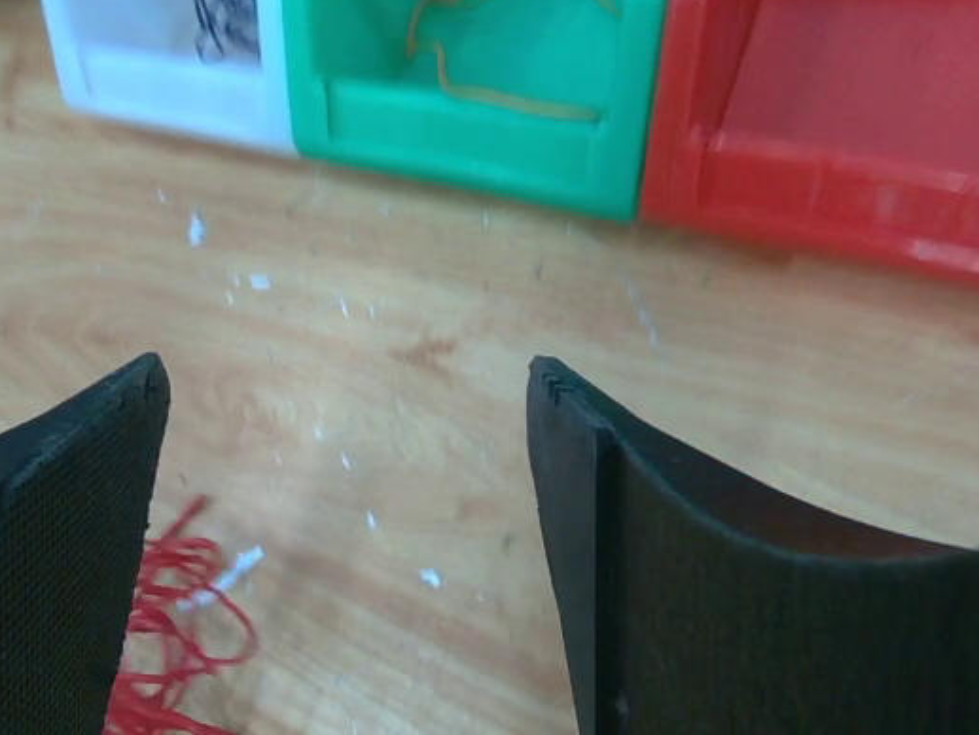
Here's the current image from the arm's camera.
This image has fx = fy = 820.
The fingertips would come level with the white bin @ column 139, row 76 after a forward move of 7.3 in.
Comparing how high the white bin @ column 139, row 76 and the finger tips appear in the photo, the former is higher.
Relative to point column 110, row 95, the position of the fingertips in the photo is lower.
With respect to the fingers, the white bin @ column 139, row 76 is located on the left.
